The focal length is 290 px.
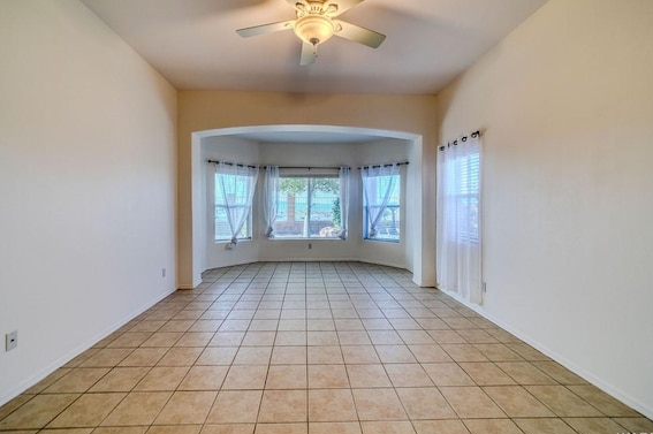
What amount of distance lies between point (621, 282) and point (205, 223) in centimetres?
543

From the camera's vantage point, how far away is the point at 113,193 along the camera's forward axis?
2.67 m

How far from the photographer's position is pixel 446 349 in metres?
2.58

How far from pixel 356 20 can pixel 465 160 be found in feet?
6.60

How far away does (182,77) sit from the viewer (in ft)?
11.7

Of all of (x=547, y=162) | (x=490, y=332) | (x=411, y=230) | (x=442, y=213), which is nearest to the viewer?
(x=547, y=162)

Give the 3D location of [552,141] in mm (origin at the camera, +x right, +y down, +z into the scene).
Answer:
(1787, -610, 2382)

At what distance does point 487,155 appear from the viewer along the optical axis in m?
3.15

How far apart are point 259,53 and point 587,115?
9.34 feet

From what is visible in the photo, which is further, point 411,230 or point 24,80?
point 411,230

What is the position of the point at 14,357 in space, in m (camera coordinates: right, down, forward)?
(-1.98, 0.89, 1.78)

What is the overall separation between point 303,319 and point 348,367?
100 centimetres

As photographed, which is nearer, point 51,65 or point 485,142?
point 51,65

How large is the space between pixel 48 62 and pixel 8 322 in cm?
176

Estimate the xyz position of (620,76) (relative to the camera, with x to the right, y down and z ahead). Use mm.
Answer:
(1824, -880, 1873)

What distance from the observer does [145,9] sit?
7.47 ft

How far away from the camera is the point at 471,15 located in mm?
2472

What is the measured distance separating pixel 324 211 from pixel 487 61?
164 inches

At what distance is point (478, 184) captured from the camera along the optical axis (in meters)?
3.26

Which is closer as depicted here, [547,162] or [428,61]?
[547,162]

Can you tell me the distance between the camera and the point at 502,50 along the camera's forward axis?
9.43ft

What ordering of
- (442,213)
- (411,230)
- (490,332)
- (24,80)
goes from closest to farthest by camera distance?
1. (24,80)
2. (490,332)
3. (442,213)
4. (411,230)

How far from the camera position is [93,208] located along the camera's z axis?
242cm
